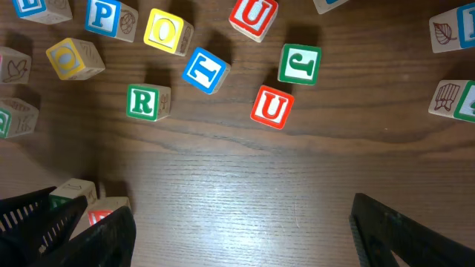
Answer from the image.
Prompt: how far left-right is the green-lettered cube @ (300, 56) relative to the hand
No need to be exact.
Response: right 2 in

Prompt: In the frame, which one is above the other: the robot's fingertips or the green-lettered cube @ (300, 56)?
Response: the green-lettered cube @ (300, 56)

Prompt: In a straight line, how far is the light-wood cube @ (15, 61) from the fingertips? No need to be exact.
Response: about 11 in

